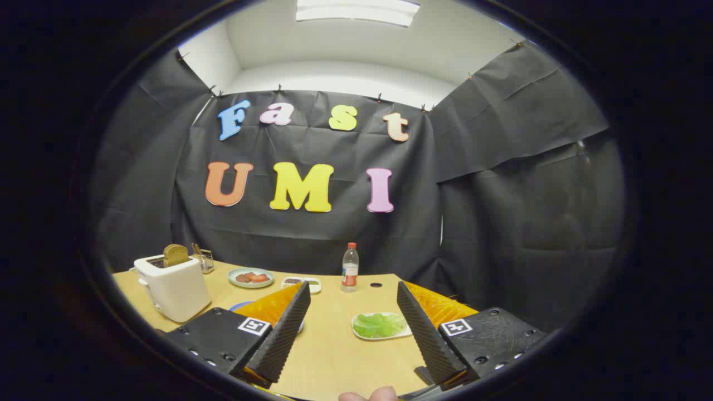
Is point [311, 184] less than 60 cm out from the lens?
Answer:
no
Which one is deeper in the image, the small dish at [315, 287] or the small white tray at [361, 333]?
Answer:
The small dish sits farther back.
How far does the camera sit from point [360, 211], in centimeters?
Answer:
About 105.4 cm.
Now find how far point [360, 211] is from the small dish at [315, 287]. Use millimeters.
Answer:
It comes to 567 mm.
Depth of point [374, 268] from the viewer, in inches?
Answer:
Somewhere near 41.0 in.
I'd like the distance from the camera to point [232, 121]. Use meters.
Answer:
I'd estimate 0.867 m.
